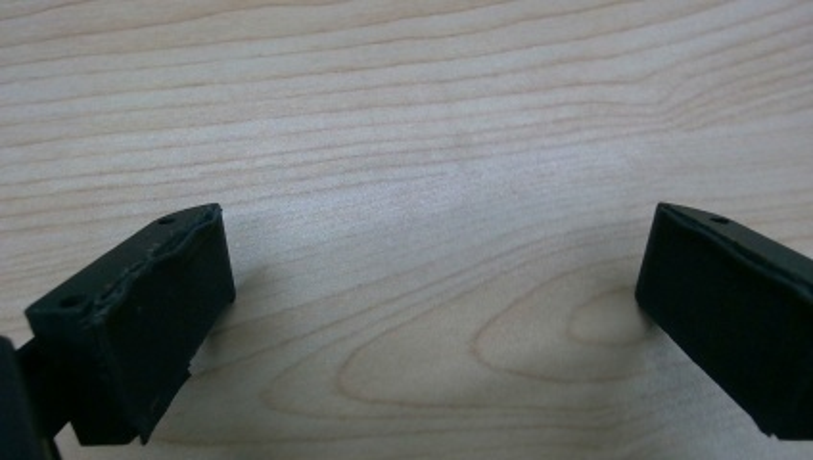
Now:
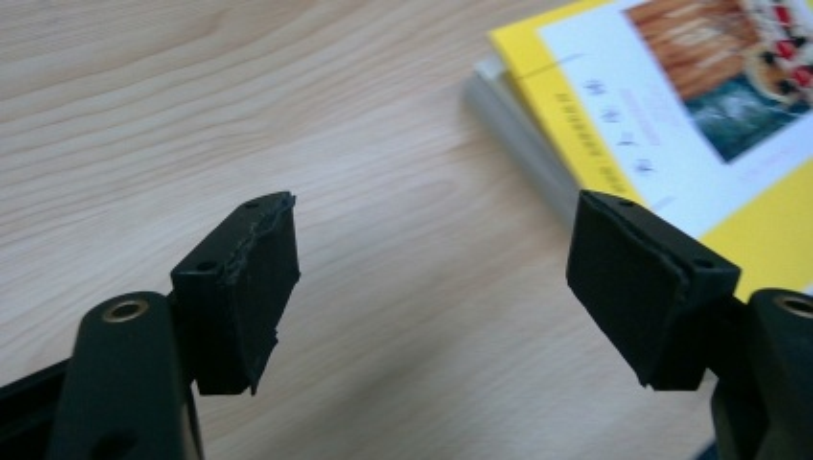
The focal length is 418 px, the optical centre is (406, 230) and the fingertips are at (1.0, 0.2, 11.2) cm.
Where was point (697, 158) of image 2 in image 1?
out of view
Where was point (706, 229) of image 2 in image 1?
out of view
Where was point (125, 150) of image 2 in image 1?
[460, 96]
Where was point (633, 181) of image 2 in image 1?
out of view
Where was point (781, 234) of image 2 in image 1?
out of view
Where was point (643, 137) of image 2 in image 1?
out of view
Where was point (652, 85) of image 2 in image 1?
out of view
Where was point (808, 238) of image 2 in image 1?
out of view
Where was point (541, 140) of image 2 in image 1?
out of view
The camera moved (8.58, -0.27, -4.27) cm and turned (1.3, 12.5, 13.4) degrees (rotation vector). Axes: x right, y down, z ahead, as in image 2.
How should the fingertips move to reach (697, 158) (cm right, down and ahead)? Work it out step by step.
In image 1: out of view, so can't triangulate
Depth by eye ≈ 16.8 cm
Right of the camera = (x - centre x) × depth / focal length = (697 - 406) × 16.8 / 418 = 11.7 cm
Down from the camera = (y - centre y) × depth / focal length = (158 - 230) × 16.8 / 418 = -2.9 cm
Offset = (right, down, depth) - fingertips = (11.7, -2.9, 16.8) - (1.0, 0.2, 11.2) = (10.7, -3.1, 5.6) cm
Between the fingers? no
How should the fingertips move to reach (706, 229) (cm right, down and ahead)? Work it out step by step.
In image 1: out of view, so can't triangulate
Depth by eye ≈ 16.0 cm
Right of the camera = (x - centre x) × depth / focal length = (706 - 406) × 16.0 / 418 = 11.5 cm
Down from the camera = (y - centre y) × depth / focal length = (229 - 230) × 16.0 / 418 = 0.0 cm
Offset = (right, down, depth) - fingertips = (11.5, 0.0, 16.0) - (1.0, 0.2, 11.2) = (10.5, -0.2, 4.8) cm
Between the fingers? no
